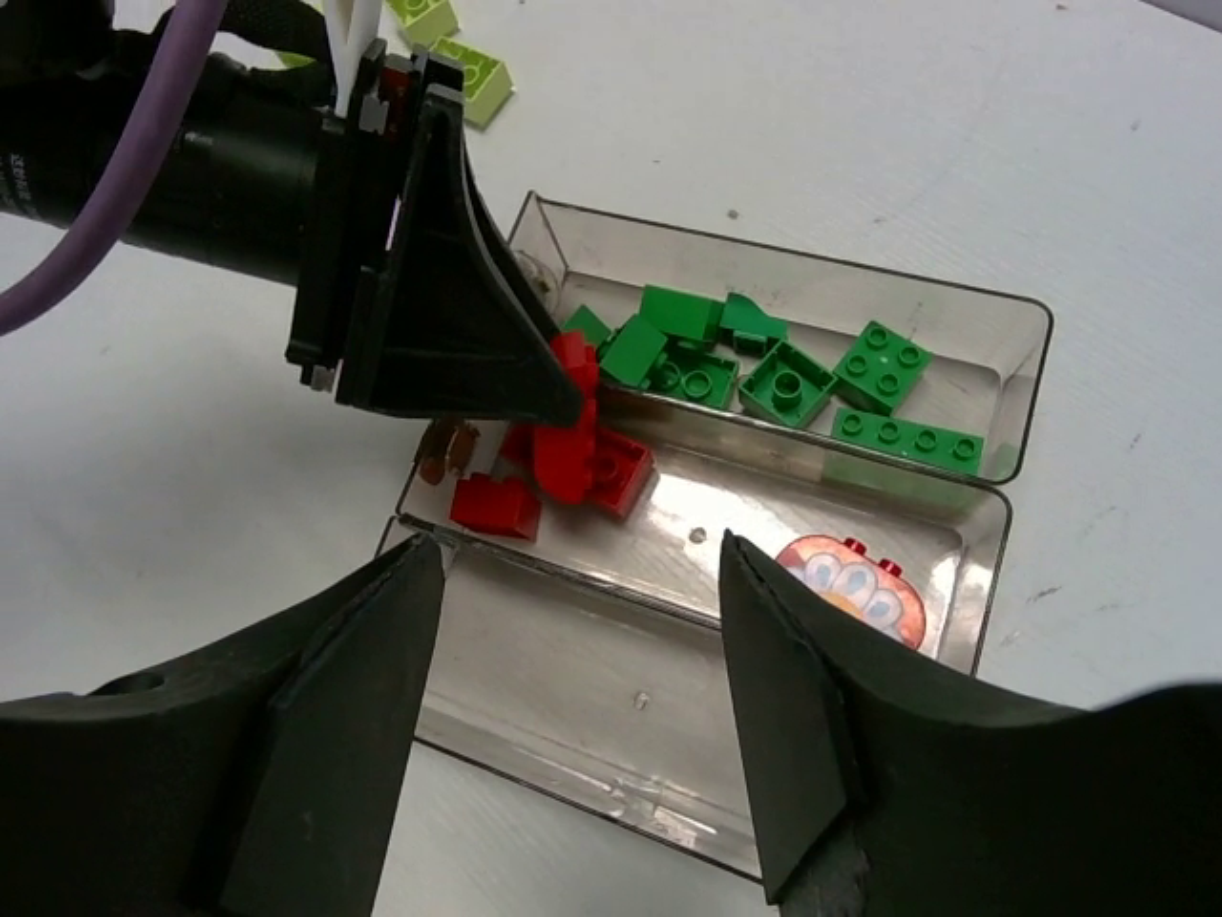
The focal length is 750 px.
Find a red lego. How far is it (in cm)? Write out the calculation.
Location: (489, 507)
Opposite edges: (453, 499), (540, 511)
Size in the image = √((540 - 453)² + (511 - 499)²) = 88 px
True size ≈ 4.0 cm
Distance = focal length · true size / size in the image = 750 · 4.0 / 88 = 34.1 cm
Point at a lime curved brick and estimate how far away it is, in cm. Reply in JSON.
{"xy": [485, 75], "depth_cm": 42.5}
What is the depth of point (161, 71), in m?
0.161
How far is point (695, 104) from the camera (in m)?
0.415
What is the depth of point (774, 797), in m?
0.103
